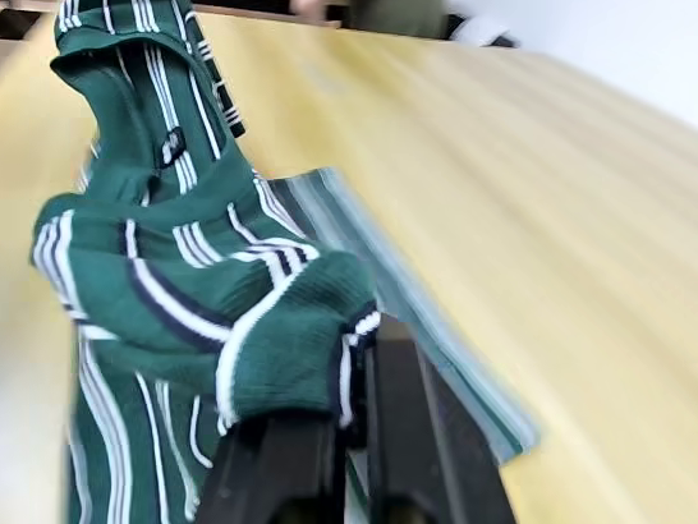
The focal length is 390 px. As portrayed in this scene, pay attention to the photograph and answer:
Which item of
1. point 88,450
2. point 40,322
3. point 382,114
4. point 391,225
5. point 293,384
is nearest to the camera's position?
point 293,384

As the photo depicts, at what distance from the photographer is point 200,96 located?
269mm

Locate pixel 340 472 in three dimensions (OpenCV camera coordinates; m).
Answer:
(-0.001, 0.034, 0.060)

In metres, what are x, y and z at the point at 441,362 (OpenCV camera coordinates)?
(0.059, 0.063, 0.240)

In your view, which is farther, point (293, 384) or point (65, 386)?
point (65, 386)

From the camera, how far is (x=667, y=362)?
10.43 inches

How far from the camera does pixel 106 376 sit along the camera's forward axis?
0.650 feet

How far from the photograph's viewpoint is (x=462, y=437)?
0.060 metres

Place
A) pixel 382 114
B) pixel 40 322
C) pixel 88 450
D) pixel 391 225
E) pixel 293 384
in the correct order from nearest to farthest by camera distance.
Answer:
pixel 293 384
pixel 88 450
pixel 40 322
pixel 391 225
pixel 382 114

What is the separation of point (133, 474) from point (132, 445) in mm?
12

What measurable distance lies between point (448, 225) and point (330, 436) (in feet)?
1.049

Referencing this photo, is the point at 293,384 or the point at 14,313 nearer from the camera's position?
the point at 293,384

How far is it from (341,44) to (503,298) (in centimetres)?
67.8

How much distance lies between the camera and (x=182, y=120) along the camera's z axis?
0.272 m

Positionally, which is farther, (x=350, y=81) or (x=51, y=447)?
(x=350, y=81)

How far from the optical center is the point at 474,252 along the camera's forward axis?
333 millimetres

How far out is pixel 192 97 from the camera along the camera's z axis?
0.882ft

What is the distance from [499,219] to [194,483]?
0.334 meters

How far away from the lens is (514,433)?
21.1 centimetres

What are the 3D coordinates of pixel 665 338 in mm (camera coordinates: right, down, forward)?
(238, 57, 283)

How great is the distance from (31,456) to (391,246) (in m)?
0.255

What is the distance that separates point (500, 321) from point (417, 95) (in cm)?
45.8

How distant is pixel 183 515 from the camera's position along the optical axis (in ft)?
0.482
